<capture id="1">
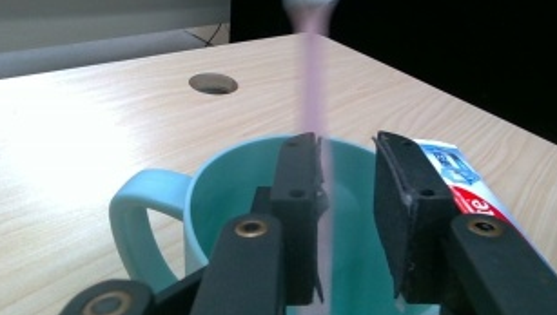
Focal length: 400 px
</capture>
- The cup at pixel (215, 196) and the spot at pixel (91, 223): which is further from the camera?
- The spot at pixel (91, 223) is the farther one.
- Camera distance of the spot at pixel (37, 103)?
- Roughly 33 centimetres.
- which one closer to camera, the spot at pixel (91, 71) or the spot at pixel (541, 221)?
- The spot at pixel (541, 221), it seems.
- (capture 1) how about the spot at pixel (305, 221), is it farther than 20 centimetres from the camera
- no
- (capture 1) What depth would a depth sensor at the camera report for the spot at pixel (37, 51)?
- The camera is 131 centimetres from the spot at pixel (37, 51).
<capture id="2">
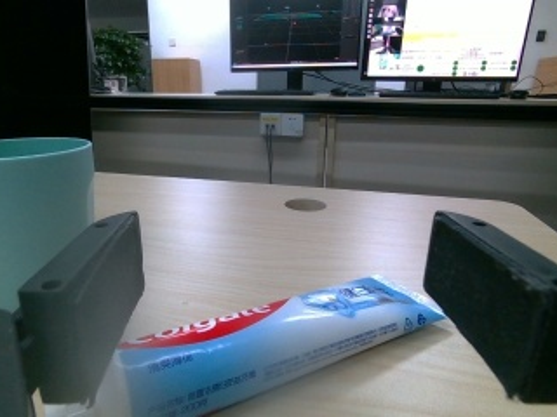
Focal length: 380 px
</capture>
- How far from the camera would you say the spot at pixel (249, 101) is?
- 125 centimetres, roughly.
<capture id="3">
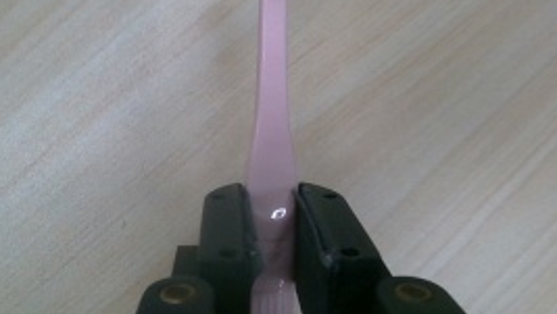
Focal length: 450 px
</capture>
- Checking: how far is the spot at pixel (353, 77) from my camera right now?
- I'd estimate 15 centimetres.
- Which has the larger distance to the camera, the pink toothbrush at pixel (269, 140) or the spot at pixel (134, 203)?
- That's the spot at pixel (134, 203).
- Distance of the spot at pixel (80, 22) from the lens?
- Somewhere near 13 centimetres.
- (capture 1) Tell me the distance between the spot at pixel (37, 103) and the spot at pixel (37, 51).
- Roughly 118 centimetres.
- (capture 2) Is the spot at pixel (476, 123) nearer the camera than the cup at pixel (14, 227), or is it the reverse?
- the cup at pixel (14, 227)
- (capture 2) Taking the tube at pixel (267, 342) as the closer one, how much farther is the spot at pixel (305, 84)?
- The spot at pixel (305, 84) is 171 centimetres farther back.
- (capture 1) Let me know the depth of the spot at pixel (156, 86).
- Its depth is about 38 centimetres.
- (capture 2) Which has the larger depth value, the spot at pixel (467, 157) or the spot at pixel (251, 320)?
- My answer is the spot at pixel (467, 157).
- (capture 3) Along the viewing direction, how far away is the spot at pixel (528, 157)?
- Roughly 17 centimetres.
